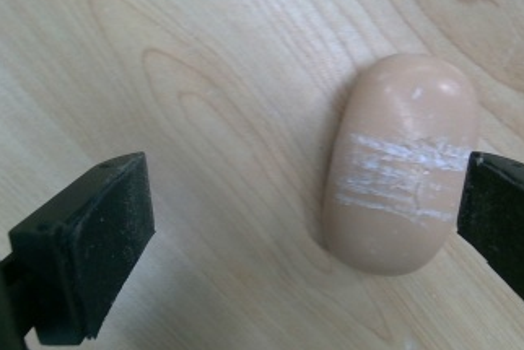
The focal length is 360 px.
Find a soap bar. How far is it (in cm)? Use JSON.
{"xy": [402, 161], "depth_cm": 13.2}
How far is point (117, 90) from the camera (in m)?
0.143
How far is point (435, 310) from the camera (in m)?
0.172
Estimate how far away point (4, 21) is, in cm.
13.5
